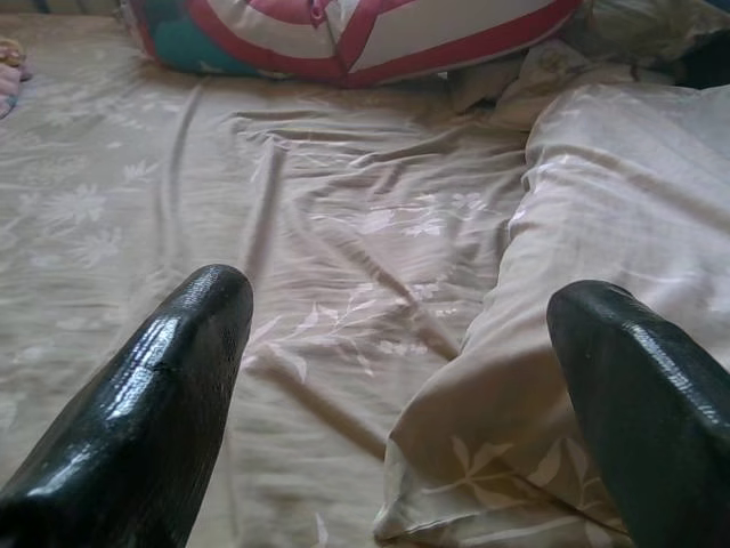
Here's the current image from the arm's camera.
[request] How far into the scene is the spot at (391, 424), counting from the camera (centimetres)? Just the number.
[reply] 35.3
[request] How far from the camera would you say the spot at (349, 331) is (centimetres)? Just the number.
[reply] 42.0
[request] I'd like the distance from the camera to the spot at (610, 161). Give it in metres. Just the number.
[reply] 0.474
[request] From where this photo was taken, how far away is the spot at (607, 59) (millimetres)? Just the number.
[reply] 772
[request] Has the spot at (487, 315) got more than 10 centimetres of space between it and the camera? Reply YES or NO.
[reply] YES
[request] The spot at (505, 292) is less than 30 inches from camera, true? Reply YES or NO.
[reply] YES
